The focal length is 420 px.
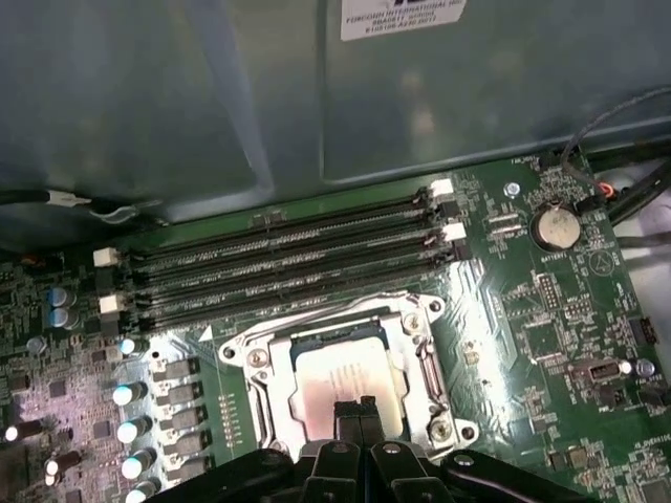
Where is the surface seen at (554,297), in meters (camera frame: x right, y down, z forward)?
(0.103, 0.019, 0.193)

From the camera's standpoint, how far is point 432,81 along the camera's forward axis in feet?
0.42

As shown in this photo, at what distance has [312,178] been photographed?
0.18m

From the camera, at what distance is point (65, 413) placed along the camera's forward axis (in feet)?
0.58

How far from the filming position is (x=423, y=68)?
0.393ft

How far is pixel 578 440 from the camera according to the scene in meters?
0.18

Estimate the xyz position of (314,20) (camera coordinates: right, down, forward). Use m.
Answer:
(-0.004, -0.053, 0.092)

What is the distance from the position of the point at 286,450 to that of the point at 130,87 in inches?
5.70

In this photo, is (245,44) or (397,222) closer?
(245,44)

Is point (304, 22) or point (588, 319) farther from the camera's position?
point (588, 319)

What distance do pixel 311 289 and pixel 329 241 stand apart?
2.4 cm

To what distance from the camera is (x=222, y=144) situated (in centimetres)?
14.1

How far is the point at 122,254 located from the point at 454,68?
14.8 centimetres

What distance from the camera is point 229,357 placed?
0.602 feet

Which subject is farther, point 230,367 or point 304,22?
point 230,367

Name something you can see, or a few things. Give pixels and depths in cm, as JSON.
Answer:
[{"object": "cpu cover", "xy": [428, 350], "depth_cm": 18.0}]

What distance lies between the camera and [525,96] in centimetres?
15.2

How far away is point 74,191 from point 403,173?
0.14 meters
